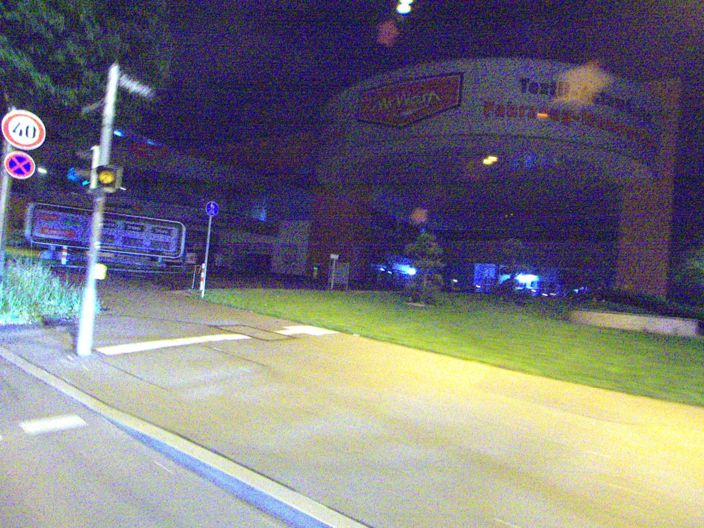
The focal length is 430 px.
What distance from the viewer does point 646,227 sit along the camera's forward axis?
35244 millimetres

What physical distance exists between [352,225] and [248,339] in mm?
42335

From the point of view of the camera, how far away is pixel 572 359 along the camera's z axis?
27.8ft

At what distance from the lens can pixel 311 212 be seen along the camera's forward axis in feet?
202

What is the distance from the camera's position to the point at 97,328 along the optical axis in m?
7.41

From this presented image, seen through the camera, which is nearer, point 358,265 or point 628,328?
point 628,328

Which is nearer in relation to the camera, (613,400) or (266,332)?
(613,400)

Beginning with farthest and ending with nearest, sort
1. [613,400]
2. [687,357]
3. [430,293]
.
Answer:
1. [430,293]
2. [687,357]
3. [613,400]

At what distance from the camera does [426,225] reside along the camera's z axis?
67.4 meters

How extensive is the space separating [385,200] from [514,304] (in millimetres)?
35502

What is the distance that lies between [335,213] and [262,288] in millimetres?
32810

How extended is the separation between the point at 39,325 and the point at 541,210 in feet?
165

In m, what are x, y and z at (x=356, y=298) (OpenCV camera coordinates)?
(0.14, 1.16, 15.39)

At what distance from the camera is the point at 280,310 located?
469 inches

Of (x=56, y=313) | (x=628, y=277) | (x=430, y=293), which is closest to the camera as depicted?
(x=56, y=313)

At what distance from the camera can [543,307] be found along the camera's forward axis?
17.4 m

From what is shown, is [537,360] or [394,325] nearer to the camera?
[537,360]

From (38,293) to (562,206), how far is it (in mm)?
47967

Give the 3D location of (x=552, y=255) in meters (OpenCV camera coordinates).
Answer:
(23.45, -0.93, 51.73)

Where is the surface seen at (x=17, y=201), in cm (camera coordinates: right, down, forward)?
(-3702, -666, 4698)

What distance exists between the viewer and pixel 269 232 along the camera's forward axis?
54381 millimetres

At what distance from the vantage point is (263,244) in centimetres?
6017

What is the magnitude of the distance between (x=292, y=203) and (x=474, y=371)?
173 ft
